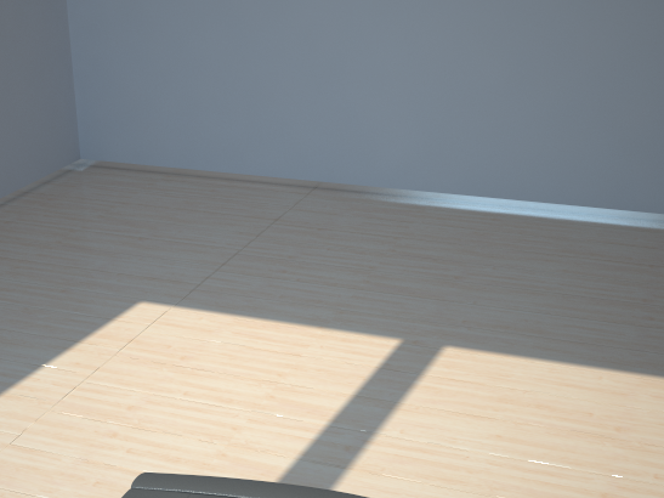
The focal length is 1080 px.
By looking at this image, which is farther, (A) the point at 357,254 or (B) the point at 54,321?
(A) the point at 357,254

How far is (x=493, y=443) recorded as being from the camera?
3657 mm

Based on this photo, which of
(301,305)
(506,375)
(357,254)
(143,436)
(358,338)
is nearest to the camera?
(143,436)

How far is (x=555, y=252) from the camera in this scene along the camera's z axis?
543 cm

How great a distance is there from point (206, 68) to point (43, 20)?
3.30 feet

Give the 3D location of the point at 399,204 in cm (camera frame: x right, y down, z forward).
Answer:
(38, -25, 615)

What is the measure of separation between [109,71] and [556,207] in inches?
110

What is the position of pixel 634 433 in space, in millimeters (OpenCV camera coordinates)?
(1035, 633, 3742)

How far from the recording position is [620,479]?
3461mm

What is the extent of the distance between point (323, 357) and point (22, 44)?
120 inches

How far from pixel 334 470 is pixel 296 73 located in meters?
3.28

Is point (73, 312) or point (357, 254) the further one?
point (357, 254)

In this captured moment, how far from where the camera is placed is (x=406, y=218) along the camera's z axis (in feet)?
19.4

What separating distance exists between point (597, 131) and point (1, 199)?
10.9ft

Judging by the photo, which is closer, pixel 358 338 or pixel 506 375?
pixel 506 375

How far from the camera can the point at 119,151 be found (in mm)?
6802

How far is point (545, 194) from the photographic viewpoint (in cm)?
603

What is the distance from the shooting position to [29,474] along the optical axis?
3.42 m

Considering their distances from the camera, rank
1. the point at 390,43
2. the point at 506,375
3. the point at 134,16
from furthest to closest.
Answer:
the point at 134,16
the point at 390,43
the point at 506,375

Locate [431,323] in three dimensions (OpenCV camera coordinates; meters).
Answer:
(0.42, 0.32, 4.60)

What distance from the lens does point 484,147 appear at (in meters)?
6.05

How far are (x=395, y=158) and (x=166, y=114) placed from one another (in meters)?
1.45

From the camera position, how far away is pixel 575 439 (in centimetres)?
370
